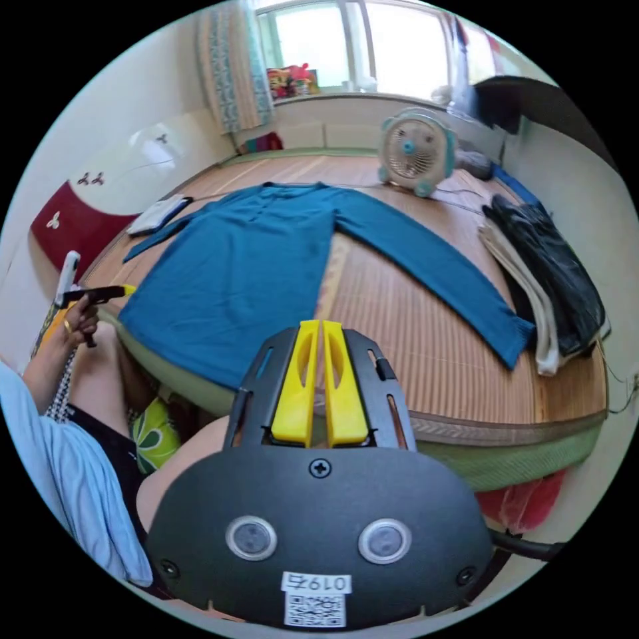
If you measured straight from the point at (168,297) to the point at (292,210) with a ruler, what would you get?
46.3cm
If you measured straight from the point at (221,177) to the point at (166,380) with a ruler, what would you get?
149.1cm
If you measured straight from the point at (421,446) to the point at (325,267) with a ruler, what would you get?
36.8cm
What's the range from the camera to the point at (292,210)?
53.7cm
depth of the point at (166,380)
35.1cm
is the point at (221,177) further away than 60cm from cam
Yep
The point at (168,297) is further than the point at (475,301) by how much?
10.9cm
